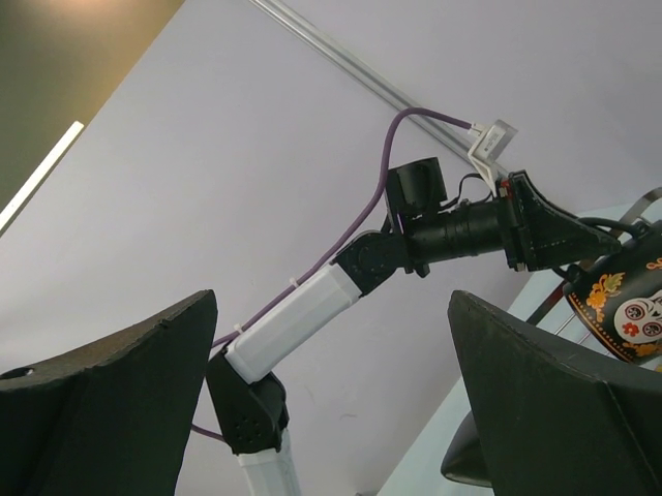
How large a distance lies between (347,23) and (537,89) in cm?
41.2

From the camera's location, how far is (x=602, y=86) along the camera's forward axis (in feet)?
2.515

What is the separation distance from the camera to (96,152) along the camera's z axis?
0.847m

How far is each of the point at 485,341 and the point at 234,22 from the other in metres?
0.955

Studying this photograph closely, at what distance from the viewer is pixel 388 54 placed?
2.778 feet

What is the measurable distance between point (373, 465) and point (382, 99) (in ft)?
2.580

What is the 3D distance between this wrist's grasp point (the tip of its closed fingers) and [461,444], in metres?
0.258

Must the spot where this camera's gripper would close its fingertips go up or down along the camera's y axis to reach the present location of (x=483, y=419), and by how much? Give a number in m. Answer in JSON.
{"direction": "down", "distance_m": 0.032}

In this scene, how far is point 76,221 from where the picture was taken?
0.841 meters

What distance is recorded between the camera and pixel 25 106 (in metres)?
1.326

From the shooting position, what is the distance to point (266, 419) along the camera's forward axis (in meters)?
0.468

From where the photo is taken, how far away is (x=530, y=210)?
0.401 metres

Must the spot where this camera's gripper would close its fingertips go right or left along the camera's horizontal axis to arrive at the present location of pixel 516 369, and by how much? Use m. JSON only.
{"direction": "right", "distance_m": 0.044}

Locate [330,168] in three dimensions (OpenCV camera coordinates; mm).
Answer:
(-11, -178, 869)

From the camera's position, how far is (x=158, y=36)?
861mm

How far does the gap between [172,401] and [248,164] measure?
0.797 meters

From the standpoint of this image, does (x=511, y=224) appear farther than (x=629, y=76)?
No

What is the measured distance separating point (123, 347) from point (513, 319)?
99mm

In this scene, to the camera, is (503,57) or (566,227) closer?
(566,227)

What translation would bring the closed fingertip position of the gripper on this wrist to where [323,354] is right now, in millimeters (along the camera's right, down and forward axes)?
(-25, 202, 707)

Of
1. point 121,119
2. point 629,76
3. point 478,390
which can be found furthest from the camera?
point 121,119

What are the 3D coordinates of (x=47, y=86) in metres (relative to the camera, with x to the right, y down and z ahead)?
(-0.966, -0.554, 1.336)

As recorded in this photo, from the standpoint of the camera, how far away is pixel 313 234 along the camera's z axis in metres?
0.863

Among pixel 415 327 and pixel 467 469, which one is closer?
pixel 467 469

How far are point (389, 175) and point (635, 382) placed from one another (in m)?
0.406

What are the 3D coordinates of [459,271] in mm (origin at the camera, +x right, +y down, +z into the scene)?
(269, 42, 876)

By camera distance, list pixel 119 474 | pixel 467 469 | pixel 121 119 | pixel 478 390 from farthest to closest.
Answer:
1. pixel 121 119
2. pixel 467 469
3. pixel 478 390
4. pixel 119 474
